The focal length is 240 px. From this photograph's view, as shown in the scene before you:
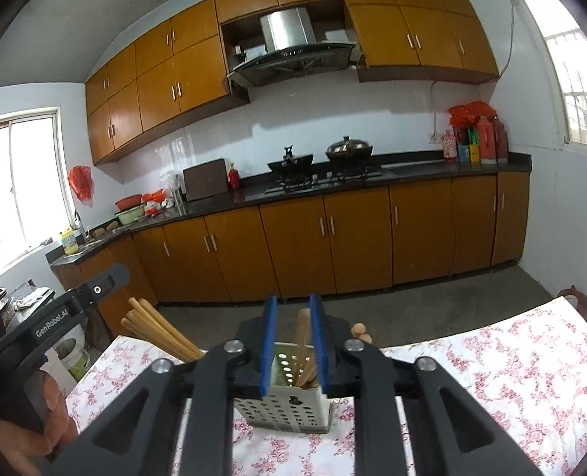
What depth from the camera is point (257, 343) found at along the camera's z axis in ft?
0.28

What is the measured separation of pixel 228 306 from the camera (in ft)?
5.72

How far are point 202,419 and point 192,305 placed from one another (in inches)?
80.23

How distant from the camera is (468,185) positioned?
1.15 m

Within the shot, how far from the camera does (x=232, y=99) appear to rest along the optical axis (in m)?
1.47

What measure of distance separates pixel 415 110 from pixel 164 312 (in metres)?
2.67

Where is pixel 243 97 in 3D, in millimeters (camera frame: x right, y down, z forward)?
(-381, -1081, 1584)

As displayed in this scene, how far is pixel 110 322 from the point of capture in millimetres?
1279

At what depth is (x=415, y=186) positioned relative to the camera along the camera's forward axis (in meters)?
1.22

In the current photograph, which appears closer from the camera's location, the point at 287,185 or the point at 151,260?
the point at 287,185

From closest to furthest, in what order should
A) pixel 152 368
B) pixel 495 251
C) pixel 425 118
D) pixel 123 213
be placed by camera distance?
pixel 152 368 < pixel 495 251 < pixel 425 118 < pixel 123 213

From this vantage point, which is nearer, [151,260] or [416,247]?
[416,247]

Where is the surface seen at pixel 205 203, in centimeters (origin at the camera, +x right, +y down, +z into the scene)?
(-64.6, -25.4, 166.8)

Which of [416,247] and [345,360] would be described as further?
[416,247]

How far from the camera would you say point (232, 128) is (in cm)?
179.8

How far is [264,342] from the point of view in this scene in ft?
0.28

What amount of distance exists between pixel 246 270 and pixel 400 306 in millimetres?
1032

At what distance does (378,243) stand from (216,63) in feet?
5.35

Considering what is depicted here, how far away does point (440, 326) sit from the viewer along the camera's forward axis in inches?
42.91

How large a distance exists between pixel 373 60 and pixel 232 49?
1.04 meters

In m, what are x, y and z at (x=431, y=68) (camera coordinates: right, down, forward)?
(0.952, -1.179, 1.131)

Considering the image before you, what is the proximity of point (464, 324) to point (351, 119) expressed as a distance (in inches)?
63.66

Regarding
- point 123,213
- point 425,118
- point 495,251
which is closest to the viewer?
point 495,251
